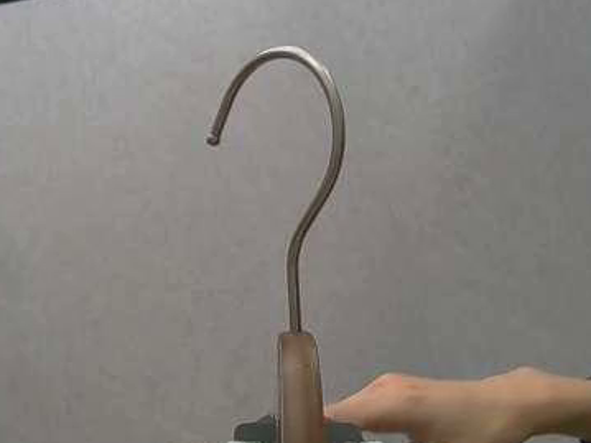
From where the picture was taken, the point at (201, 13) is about 158.2cm away.
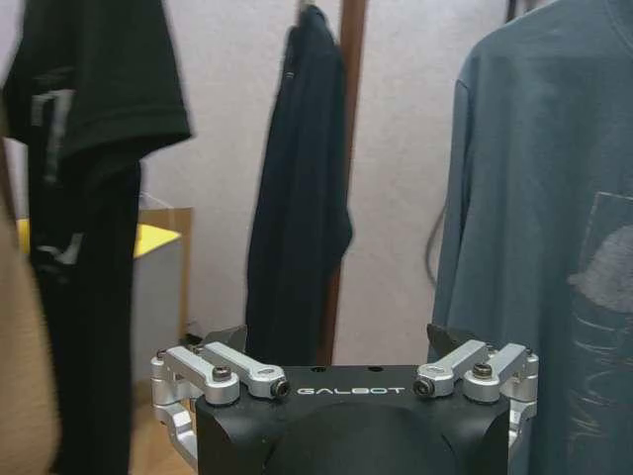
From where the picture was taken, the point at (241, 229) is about 158.3cm away.
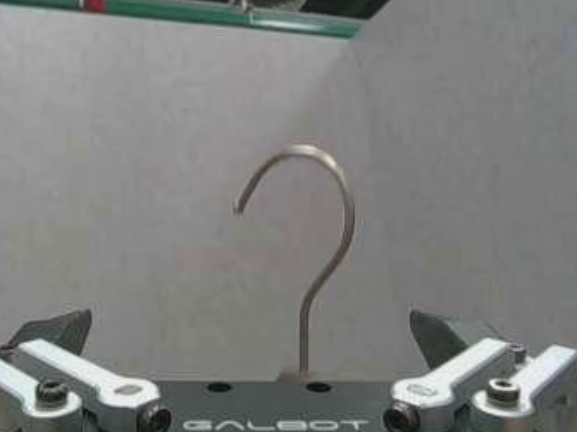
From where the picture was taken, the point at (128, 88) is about 165.2cm away.
